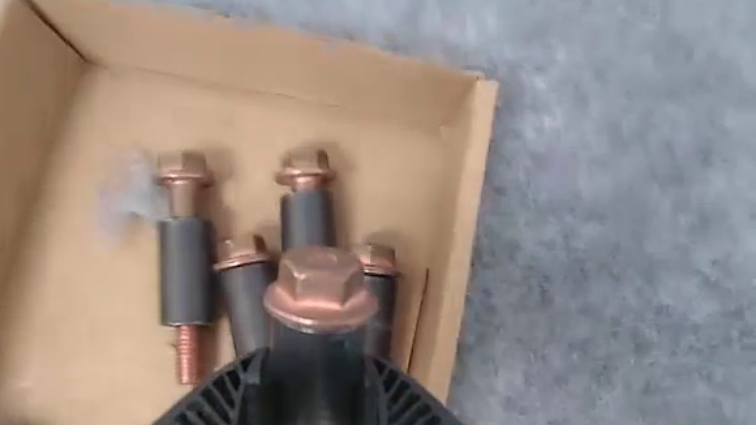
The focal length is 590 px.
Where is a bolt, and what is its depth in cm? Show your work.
Pixel: (305, 166)
Edges: (279, 171), (328, 165)
Apparent size = sqrt((328 - 279)**2 + (171 - 165)**2) = 49 px
Physical size ~ 1.9 cm
Depth = focal length * physical size / apparent size = 590 * 1.9 / 49 = 22.9 cm
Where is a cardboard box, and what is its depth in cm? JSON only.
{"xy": [44, 335], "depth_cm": 23.0}
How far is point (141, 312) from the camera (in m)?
0.231
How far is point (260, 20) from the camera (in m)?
0.238
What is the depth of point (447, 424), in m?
0.104
